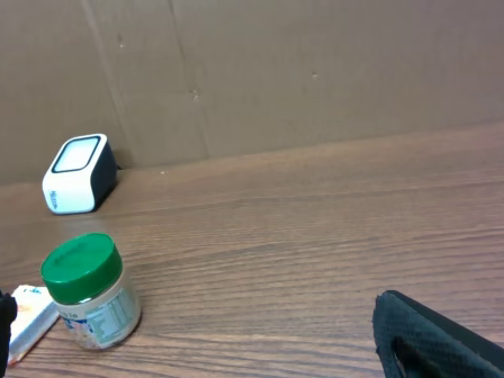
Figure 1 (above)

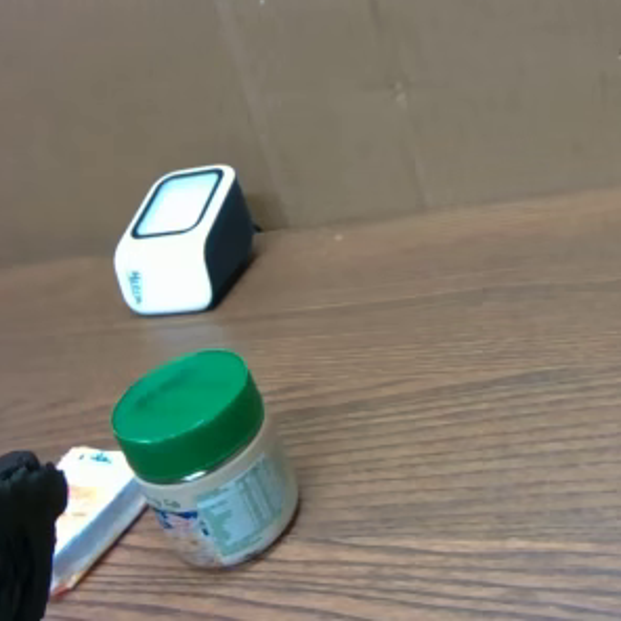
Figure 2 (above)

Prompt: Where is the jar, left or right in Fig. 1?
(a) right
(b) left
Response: b

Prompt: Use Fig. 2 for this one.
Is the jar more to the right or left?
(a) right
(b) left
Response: b

